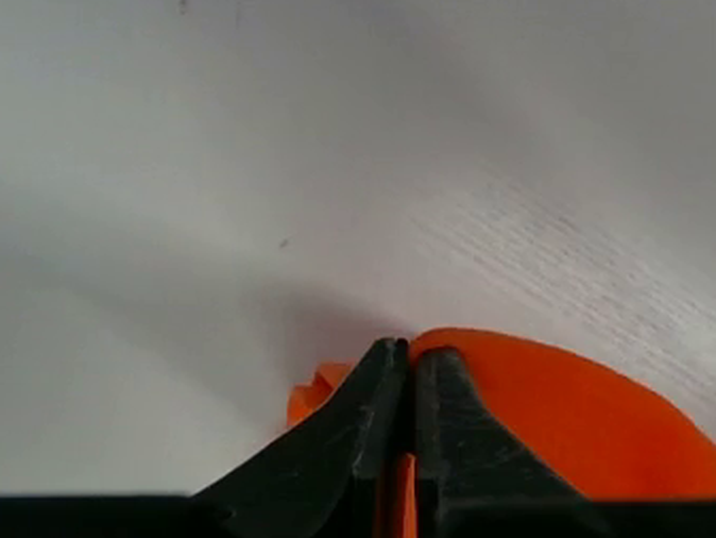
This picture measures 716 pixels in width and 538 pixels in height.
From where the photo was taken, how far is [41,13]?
0.300m

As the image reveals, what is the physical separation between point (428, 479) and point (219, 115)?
0.796 feet

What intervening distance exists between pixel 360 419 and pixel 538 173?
23.4cm

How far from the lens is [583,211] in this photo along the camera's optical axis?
1.059 feet

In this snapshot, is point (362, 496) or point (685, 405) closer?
point (362, 496)

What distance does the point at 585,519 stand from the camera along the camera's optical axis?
0.107 feet

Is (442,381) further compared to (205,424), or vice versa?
(205,424)

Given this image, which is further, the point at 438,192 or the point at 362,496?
the point at 438,192

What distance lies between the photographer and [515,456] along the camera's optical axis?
0.293ft

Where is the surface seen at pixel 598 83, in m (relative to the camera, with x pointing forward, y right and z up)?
(0.321, 0.095, 0.073)

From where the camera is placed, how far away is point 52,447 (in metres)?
0.305

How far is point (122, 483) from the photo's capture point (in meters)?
0.308

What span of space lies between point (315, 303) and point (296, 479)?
228 millimetres

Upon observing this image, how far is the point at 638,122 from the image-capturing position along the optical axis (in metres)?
0.323

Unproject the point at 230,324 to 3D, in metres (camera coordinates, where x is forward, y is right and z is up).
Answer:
(0.310, -0.046, -0.020)

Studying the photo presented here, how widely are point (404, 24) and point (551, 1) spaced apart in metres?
0.059

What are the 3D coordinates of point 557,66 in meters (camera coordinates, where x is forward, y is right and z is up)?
(0.319, 0.078, 0.079)

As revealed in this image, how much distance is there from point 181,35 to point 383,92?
7.5 centimetres

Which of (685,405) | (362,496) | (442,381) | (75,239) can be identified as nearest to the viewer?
(362,496)

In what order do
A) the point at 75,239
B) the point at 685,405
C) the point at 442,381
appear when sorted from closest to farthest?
the point at 442,381
the point at 75,239
the point at 685,405

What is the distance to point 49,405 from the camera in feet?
1.000

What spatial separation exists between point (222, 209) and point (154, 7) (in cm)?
7.5

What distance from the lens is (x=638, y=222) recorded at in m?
0.325
